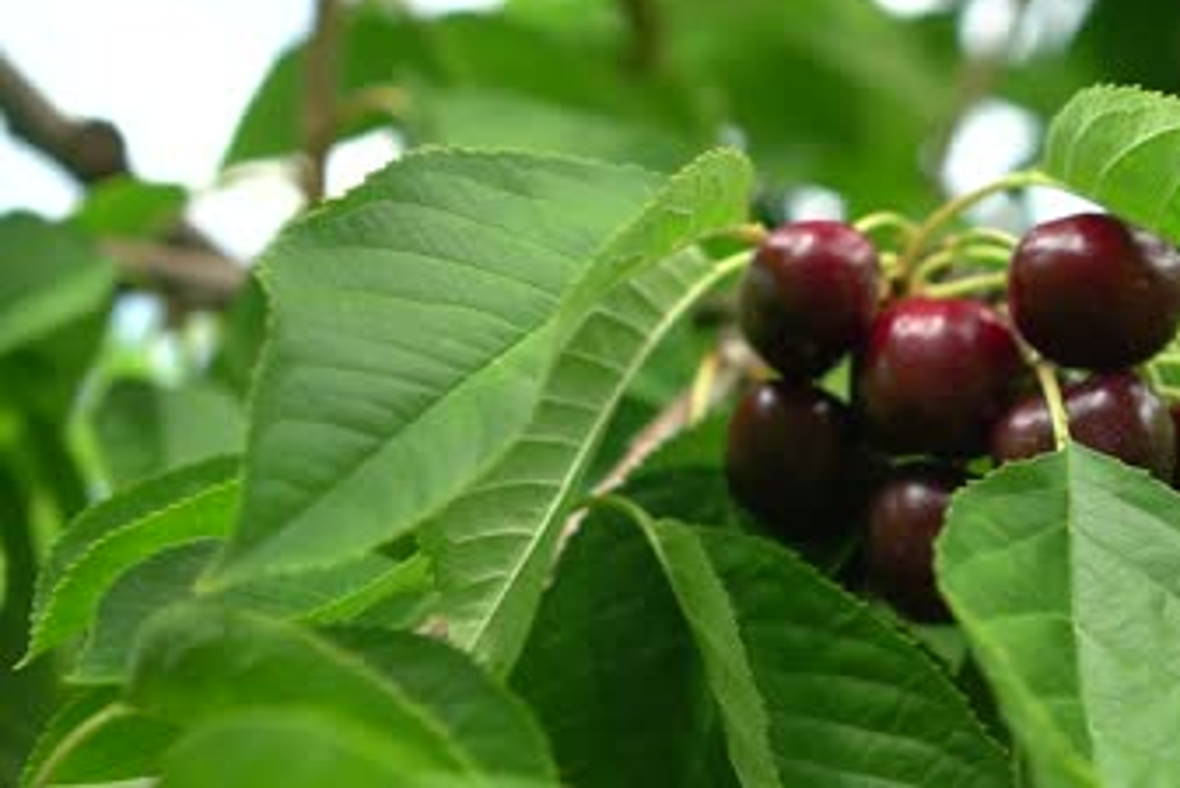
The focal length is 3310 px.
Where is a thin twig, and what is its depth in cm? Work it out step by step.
Position in the image: (684, 411)
Edges: (593, 492), (751, 351)
Apparent span = sqrt((751 - 593)**2 + (492 - 351)**2) = 212 px
Physical span ~ 3.3 cm
Distance = focal length * physical span / apparent span = 3310 * 3.3 / 212 = 51.5 cm
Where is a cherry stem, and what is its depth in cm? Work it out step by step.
Position in the image: (964, 204)
Edges: (905, 246), (1045, 173)
Apparent span = sqrt((1045 - 905)**2 + (246 - 173)**2) = 158 px
Physical span ~ 2.2 cm
Distance = focal length * physical span / apparent span = 3310 * 2.2 / 158 = 46.1 cm
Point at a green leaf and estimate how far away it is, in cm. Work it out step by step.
Position in the image: (435, 334)
Edges: (218, 579), (737, 159)
Apparent span = sqrt((737 - 218)**2 + (579 - 159)**2) = 668 px
Physical span ~ 7.4 cm
Distance = focal length * physical span / apparent span = 3310 * 7.4 / 668 = 36.7 cm
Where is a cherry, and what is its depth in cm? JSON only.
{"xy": [1097, 292], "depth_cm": 41.3}
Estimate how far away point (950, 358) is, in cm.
41.9
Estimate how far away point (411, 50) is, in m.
0.703
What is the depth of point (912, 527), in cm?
41.4
